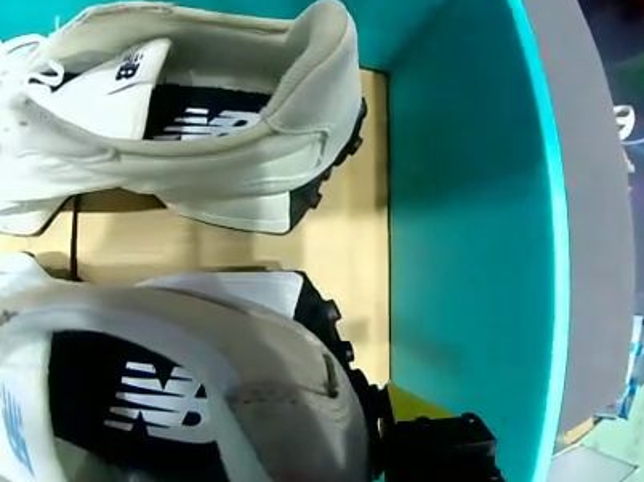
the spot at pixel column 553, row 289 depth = 9 cm
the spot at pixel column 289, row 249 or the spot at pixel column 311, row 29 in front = the spot at pixel column 311, row 29
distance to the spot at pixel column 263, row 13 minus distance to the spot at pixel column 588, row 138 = -13 cm
